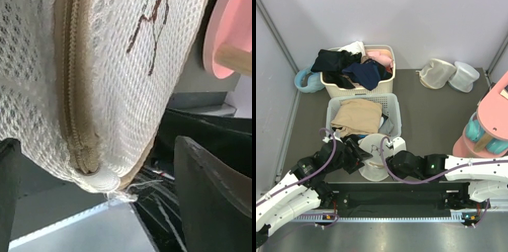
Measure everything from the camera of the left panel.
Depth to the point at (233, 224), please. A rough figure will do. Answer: 9 cm
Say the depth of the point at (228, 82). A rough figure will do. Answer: 75 cm
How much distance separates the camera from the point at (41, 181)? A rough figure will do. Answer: 40 cm
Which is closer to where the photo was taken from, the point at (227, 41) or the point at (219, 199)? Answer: The point at (219, 199)
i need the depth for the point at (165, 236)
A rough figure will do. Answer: 26 cm
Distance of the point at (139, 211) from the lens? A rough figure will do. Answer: 26 cm
